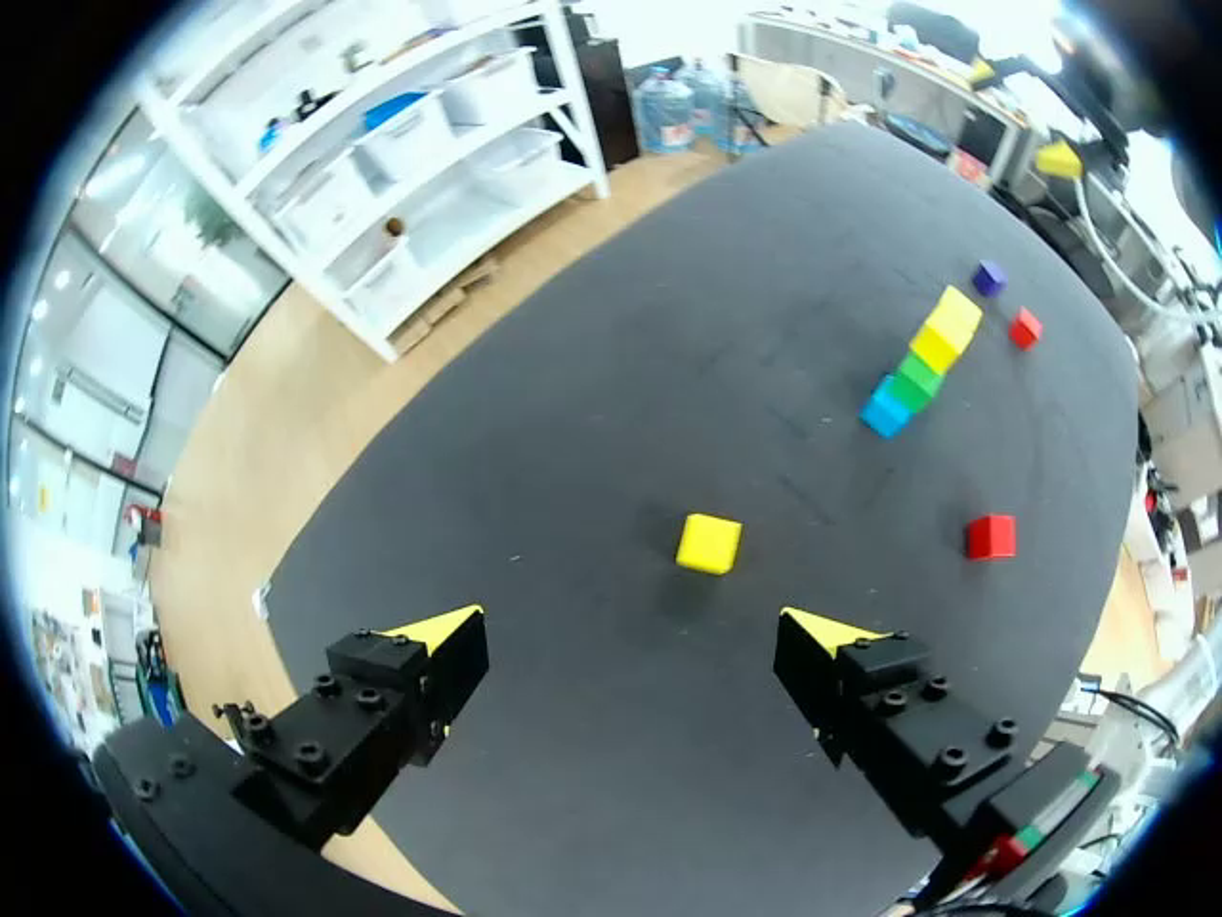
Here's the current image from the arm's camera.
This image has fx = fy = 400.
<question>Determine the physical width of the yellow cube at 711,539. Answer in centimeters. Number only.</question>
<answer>3.4</answer>
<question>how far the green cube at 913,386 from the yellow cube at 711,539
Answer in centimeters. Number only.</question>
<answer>17.5</answer>
